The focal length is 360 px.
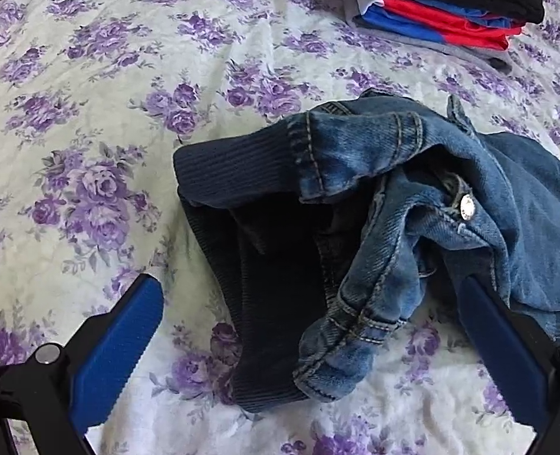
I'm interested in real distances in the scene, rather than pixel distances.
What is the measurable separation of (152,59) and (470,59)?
0.367 metres

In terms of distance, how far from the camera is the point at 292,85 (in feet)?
0.893

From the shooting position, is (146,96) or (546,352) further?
(146,96)

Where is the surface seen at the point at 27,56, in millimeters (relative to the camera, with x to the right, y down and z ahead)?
(-216, -131, 224)

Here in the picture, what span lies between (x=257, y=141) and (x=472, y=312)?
8.7 cm

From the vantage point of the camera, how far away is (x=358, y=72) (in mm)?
303

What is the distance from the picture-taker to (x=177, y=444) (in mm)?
134

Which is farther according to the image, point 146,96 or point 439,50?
point 439,50

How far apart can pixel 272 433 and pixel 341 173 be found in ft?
0.389

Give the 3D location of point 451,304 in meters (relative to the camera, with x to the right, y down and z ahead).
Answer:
(0.098, 0.047, 0.191)

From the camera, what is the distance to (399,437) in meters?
0.148

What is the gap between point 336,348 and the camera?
113 millimetres

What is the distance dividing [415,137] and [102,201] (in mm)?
155

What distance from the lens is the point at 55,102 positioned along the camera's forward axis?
8.01 inches

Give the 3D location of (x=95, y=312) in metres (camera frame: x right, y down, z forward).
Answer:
(-0.084, 0.041, 0.148)

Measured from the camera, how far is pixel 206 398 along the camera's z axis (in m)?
0.150

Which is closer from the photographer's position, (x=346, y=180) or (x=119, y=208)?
(x=346, y=180)

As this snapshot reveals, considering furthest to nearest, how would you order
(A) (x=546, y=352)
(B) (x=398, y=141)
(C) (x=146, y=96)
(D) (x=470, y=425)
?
1. (C) (x=146, y=96)
2. (D) (x=470, y=425)
3. (B) (x=398, y=141)
4. (A) (x=546, y=352)

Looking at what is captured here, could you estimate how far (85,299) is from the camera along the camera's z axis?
14.8cm

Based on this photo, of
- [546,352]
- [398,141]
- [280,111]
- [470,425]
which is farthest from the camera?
[280,111]

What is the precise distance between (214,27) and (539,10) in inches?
14.20

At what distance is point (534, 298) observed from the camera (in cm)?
17.5

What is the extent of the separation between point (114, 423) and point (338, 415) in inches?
3.94
